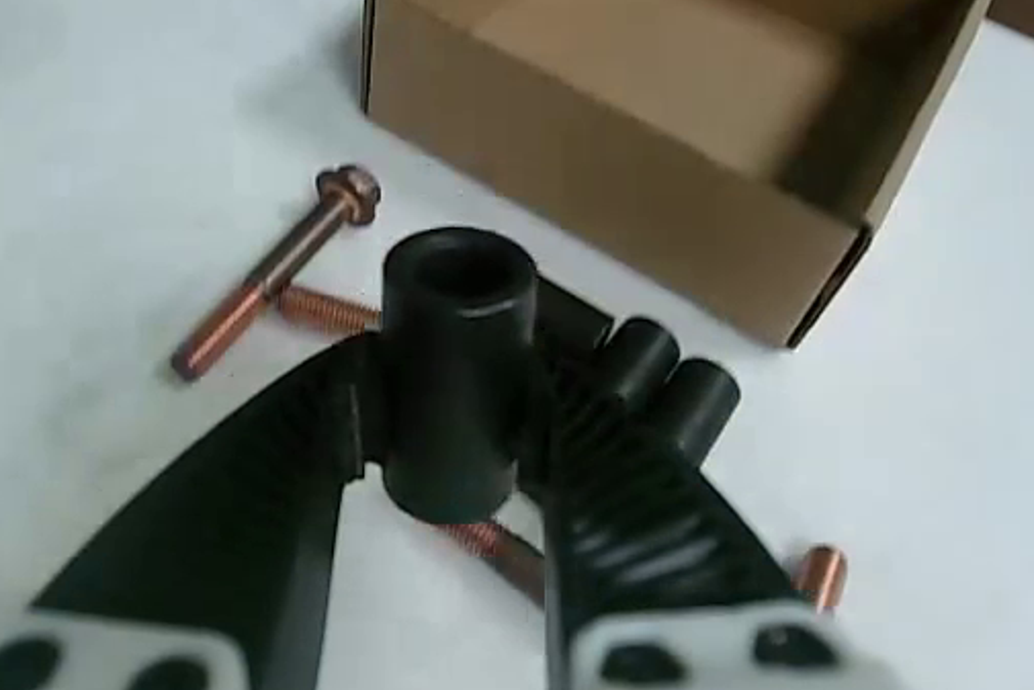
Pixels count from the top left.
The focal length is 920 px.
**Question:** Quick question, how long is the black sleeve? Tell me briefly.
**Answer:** From one end to the other, the black sleeve is roughly 42 millimeters.

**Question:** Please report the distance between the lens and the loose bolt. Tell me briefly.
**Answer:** Along the camera's viewing axis, the loose bolt is 249 millimeters out.

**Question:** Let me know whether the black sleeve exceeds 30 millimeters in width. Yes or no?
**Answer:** No

